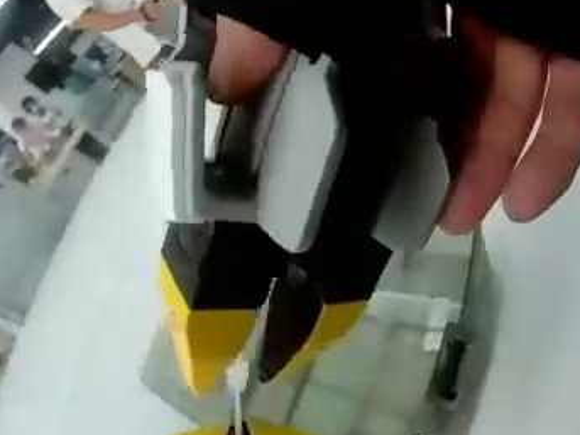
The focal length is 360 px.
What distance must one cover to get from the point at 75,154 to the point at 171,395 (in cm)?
291.6

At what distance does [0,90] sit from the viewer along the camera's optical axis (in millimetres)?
3393

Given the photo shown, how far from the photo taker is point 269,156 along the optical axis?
0.229 ft

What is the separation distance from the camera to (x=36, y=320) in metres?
0.74

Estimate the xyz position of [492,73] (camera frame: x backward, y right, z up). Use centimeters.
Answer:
(-7.2, 5.0, 3.6)

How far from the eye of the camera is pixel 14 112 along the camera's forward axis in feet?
11.70

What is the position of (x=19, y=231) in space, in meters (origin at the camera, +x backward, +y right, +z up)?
(-0.972, -0.910, -0.018)

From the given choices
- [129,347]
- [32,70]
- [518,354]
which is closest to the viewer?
[518,354]

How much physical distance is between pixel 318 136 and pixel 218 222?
27 millimetres

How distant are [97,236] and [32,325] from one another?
366 mm

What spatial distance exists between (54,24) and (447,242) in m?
5.15

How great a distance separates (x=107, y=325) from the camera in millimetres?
452

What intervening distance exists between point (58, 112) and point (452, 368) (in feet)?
12.99

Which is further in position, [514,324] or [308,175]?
[514,324]

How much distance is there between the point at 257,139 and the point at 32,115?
4.40m

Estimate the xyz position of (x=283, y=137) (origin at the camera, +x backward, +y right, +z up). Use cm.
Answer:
(-6.7, -0.1, 1.5)

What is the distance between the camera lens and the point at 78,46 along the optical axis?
3.30m

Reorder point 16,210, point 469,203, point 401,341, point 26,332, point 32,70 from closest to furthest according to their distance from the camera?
1. point 469,203
2. point 401,341
3. point 26,332
4. point 16,210
5. point 32,70

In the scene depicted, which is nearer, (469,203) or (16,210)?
(469,203)

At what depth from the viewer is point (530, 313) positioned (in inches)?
6.46

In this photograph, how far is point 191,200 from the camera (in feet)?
0.21

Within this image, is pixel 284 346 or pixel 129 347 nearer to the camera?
pixel 284 346

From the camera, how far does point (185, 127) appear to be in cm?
6.1
